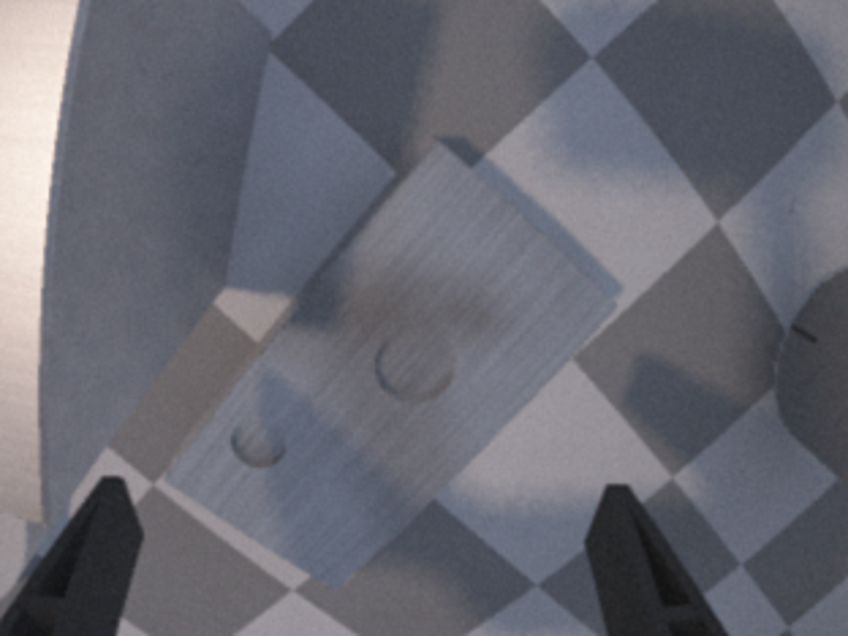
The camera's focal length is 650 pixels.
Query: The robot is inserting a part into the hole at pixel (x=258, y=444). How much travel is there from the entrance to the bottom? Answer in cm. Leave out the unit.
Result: 0.4
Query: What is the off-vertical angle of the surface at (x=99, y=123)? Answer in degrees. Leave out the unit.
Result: 0
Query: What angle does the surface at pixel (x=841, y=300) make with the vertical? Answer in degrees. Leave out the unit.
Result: 0
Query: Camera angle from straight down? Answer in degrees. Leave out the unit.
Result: 18
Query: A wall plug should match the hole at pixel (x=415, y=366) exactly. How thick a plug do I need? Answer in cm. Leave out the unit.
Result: 2.0
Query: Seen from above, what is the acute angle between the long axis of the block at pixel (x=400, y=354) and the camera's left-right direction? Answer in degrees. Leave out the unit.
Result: 49
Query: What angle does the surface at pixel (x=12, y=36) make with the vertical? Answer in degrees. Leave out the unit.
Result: 90
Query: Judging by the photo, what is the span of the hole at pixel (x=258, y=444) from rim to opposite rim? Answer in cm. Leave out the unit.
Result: 1.4
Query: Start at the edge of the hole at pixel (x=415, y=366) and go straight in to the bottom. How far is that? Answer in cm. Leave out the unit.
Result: 0.4
